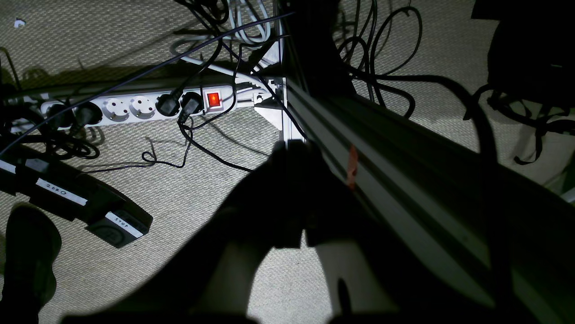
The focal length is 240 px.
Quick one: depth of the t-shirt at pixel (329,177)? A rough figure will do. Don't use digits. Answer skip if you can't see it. skip
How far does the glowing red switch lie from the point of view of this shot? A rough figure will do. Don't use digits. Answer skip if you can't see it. Sixty centimetres
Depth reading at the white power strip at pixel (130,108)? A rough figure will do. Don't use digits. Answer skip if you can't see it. Fifty-six centimetres
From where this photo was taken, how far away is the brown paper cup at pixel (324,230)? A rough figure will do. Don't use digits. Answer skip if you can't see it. skip
